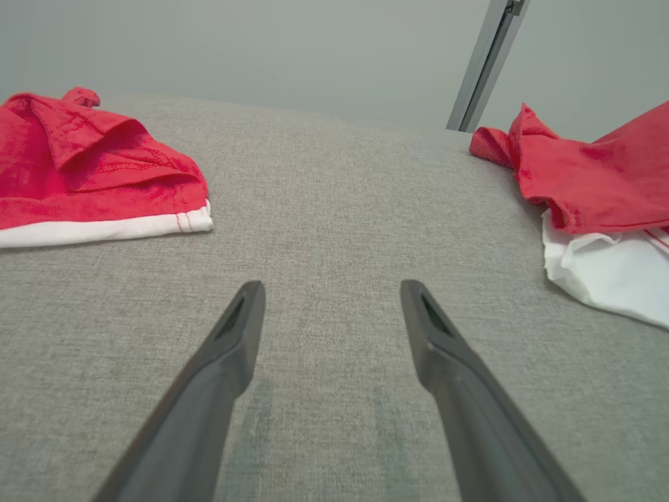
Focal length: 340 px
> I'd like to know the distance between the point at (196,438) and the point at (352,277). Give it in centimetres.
12.4 centimetres.
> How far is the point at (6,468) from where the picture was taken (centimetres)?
10.5 centimetres.
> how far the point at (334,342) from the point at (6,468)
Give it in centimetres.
12.3 centimetres.
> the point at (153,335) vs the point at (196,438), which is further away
The point at (153,335).
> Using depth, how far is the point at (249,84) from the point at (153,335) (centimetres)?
58.5 centimetres.
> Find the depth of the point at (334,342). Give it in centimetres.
15.1 centimetres.
